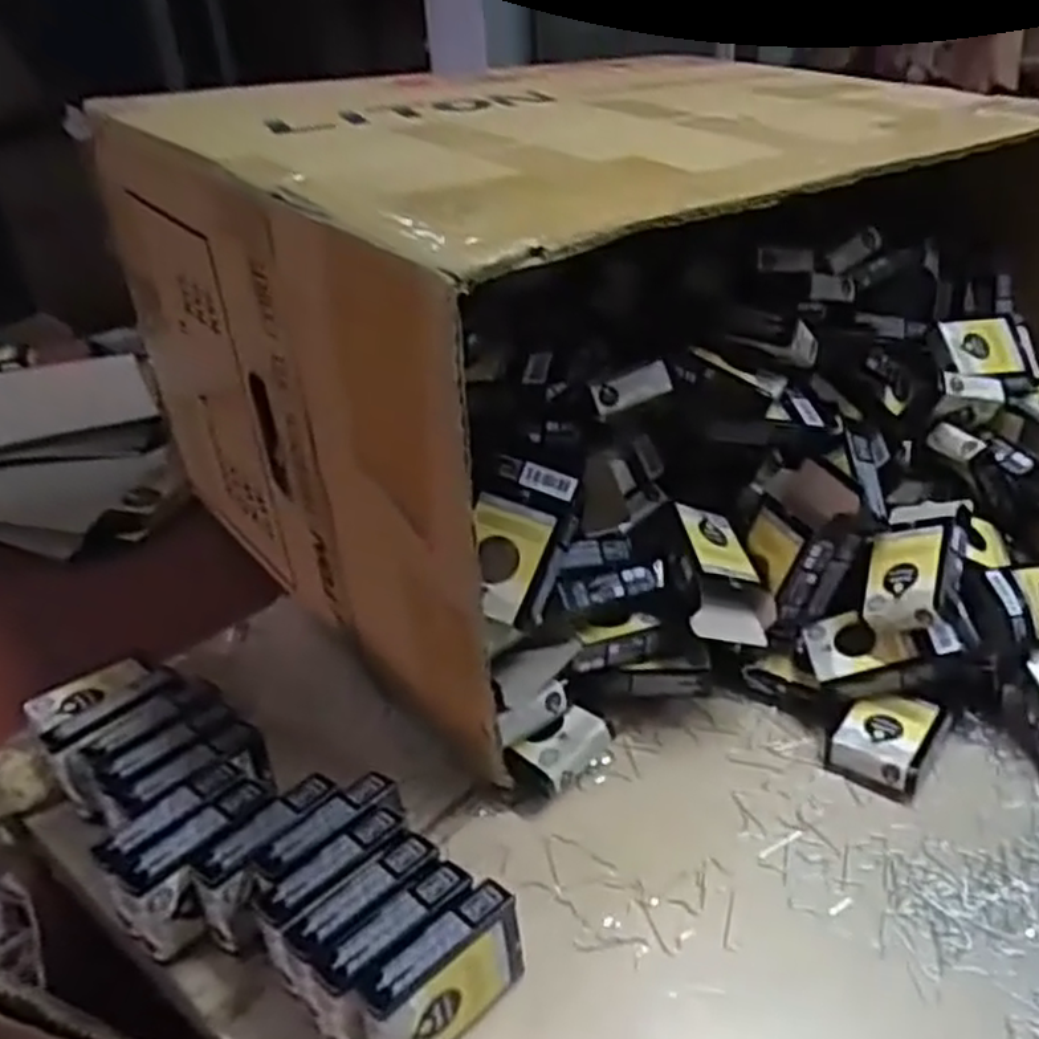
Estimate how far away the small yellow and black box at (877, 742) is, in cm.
55.0
